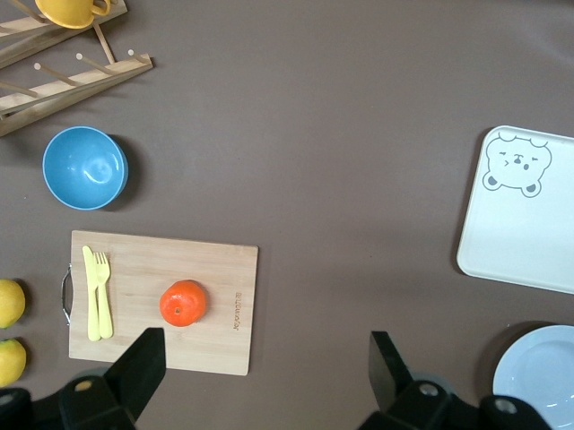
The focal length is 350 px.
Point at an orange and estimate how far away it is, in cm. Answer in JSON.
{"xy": [182, 302], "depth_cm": 56.0}
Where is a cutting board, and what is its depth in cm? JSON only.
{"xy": [146, 264], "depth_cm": 61.3}
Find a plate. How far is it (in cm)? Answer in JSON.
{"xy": [534, 371], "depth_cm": 63.0}
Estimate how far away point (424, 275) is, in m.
0.62
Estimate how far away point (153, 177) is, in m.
0.61
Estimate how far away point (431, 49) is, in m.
0.59
